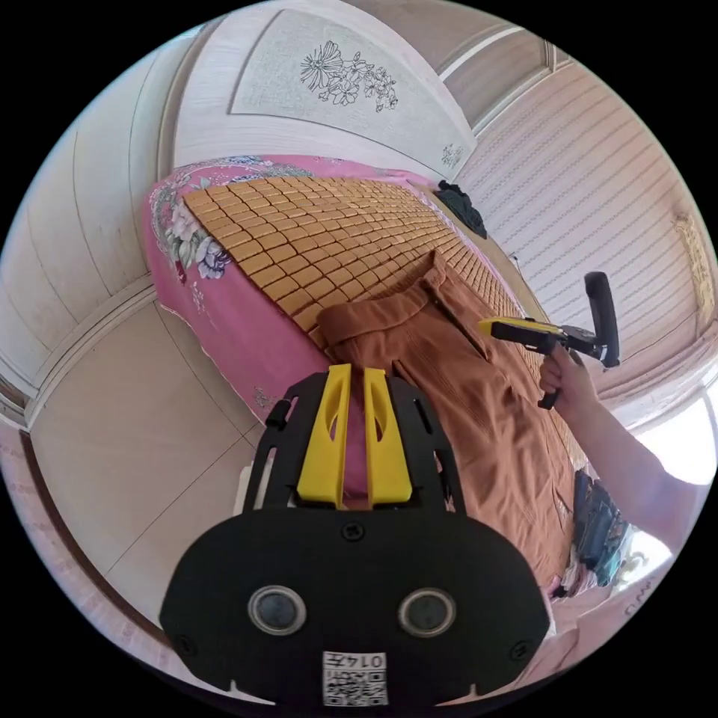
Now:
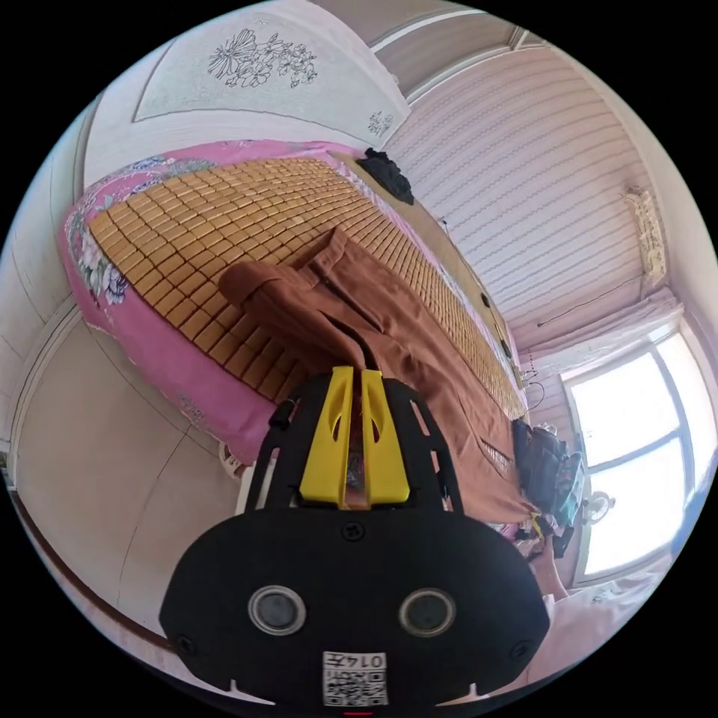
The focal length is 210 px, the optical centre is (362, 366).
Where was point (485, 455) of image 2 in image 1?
[555, 505]
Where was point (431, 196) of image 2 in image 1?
[502, 230]
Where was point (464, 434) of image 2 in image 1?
[544, 477]
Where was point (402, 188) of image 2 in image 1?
[476, 222]
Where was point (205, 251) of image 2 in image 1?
[318, 249]
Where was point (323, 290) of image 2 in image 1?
[431, 310]
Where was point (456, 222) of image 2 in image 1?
[527, 258]
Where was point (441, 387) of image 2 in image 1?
[534, 424]
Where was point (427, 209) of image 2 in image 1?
[499, 244]
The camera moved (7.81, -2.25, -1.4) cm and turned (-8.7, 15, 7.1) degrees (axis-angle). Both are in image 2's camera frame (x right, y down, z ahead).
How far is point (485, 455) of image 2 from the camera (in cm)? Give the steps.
In image 1: (555, 505)
Lens distortion: too large to triangulate
Depth by eye ~ 53.8 cm
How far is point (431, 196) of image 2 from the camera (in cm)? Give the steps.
In image 1: (502, 230)
Lens distortion: too large to triangulate
Depth by eye ~ 135.5 cm
